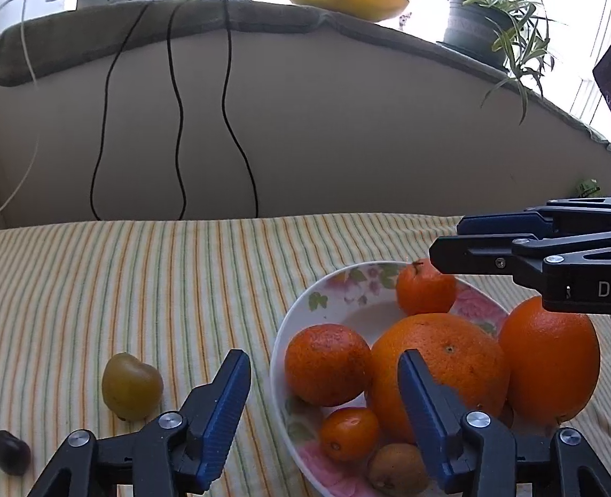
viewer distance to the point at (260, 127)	38.8 cm
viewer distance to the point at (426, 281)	16.2 cm
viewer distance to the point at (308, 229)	28.6 cm
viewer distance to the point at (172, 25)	27.2 cm
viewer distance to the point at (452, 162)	49.5 cm
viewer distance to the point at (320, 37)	33.1 cm
